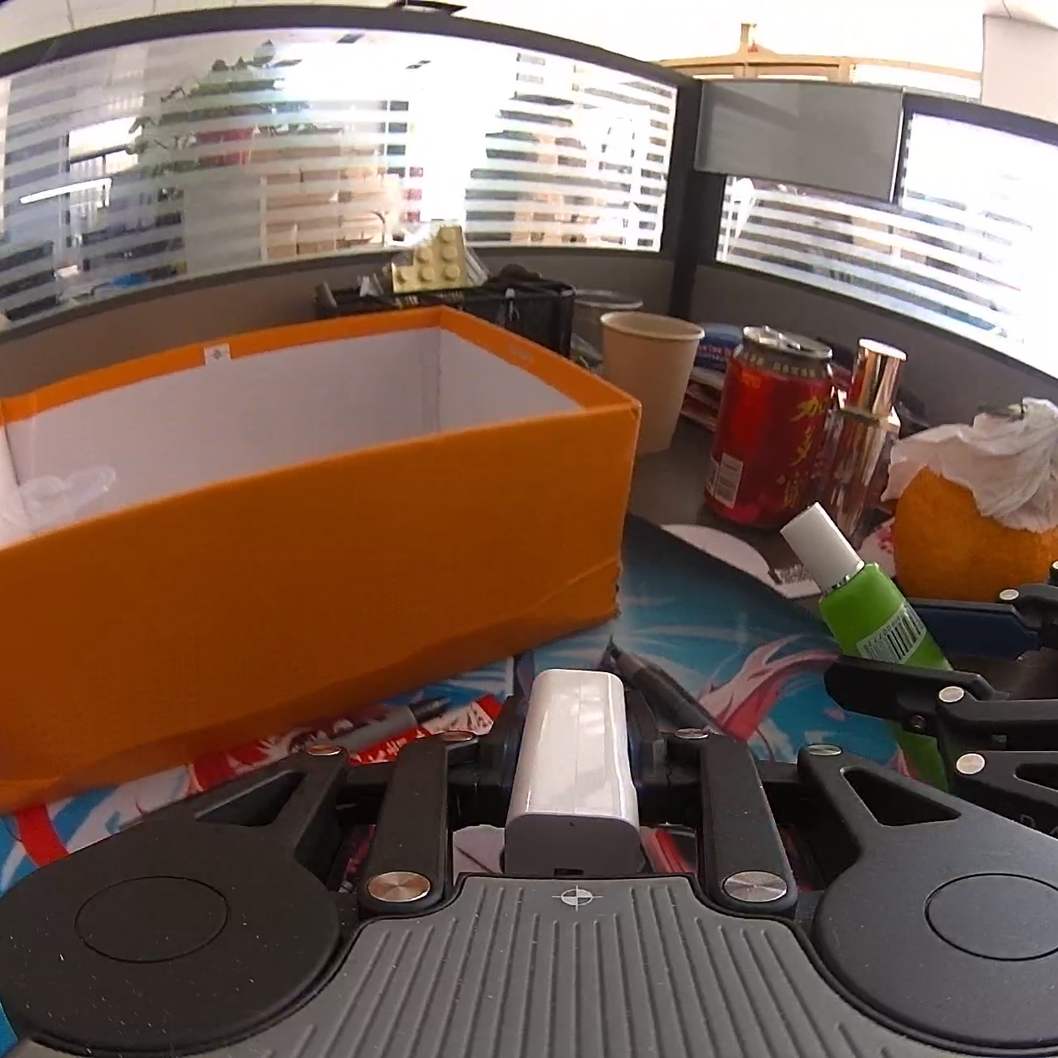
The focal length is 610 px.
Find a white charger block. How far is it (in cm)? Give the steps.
Position in the image: (576, 754)
Endpoints: (515, 773), (631, 773)
Apparent size = 631 - 515 = 116 px
Real size: about 2.0 cm
Depth = focal length * real size / apparent size = 610 * 2.0 / 116 = 10.5 cm
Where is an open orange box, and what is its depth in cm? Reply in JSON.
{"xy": [269, 522], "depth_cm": 15.7}
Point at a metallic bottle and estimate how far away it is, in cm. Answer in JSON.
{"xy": [863, 440], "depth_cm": 32.6}
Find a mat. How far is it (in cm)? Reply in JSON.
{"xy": [725, 644], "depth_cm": 27.3}
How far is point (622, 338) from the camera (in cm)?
40.5
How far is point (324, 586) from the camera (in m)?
0.178
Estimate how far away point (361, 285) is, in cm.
39.7
